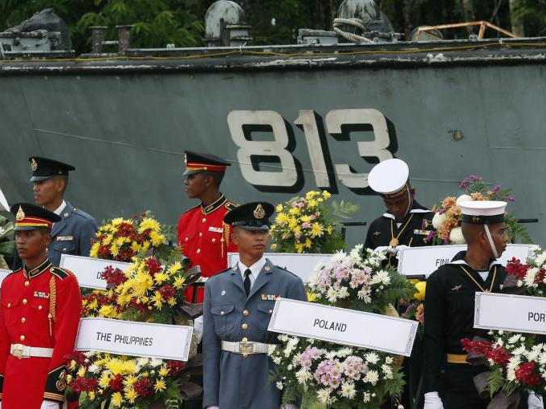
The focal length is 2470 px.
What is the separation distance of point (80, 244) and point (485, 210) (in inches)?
228

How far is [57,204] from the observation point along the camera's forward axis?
17387mm

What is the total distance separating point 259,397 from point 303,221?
11.4 feet

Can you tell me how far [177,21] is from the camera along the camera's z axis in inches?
1357

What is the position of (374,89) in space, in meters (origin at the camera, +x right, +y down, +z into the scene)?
(0.94, -1.06, 22.78)

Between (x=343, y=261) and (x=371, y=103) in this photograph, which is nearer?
(x=343, y=261)

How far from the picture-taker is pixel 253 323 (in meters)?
12.6

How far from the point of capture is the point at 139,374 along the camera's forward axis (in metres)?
13.0

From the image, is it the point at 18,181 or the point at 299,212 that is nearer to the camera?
the point at 299,212

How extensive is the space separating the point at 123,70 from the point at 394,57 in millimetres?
3997

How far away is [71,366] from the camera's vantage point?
13.0 meters

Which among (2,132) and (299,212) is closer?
(299,212)

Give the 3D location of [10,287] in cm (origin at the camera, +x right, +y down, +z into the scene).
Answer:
(-145, 46, 1363)

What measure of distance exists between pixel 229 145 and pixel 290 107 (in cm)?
128

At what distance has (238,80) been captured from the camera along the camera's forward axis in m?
24.1

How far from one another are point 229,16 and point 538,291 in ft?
46.5

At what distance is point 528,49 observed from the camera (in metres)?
21.2

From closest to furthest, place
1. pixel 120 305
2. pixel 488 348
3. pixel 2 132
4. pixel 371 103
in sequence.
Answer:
pixel 488 348
pixel 120 305
pixel 371 103
pixel 2 132

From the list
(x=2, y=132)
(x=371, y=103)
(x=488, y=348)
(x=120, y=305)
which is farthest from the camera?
(x=2, y=132)

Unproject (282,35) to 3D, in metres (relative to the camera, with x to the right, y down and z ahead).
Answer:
(0.14, -2.57, 37.56)

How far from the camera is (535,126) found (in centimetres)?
2149

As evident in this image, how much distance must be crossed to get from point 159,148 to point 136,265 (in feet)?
38.8

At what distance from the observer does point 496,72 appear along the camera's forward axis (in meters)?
21.6
